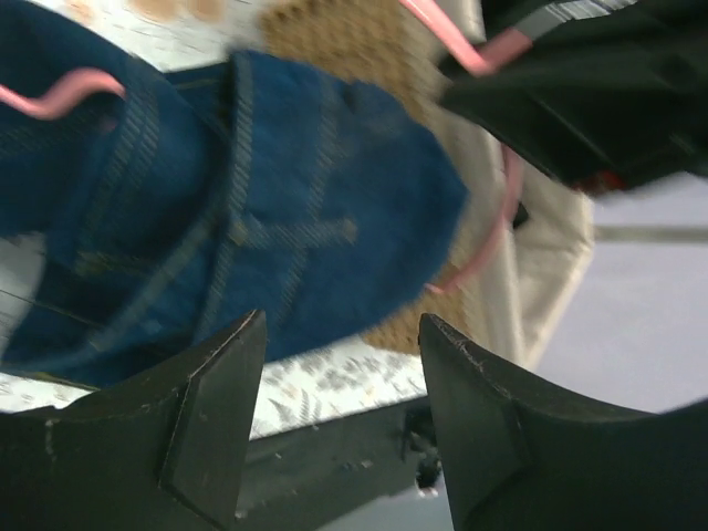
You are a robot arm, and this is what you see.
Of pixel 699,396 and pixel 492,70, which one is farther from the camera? Pixel 699,396.
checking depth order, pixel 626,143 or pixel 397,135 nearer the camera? Pixel 626,143.
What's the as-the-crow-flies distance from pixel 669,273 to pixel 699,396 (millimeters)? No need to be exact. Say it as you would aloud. One hundred ninety-nine millimetres.
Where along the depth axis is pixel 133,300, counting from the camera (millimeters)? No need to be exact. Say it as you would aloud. One hundred eighty-nine millimetres.
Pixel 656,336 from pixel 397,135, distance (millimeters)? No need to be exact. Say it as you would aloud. Seven hundred twenty millimetres.
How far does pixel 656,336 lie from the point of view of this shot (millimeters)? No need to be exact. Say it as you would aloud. Seven hundred twenty-four millimetres.
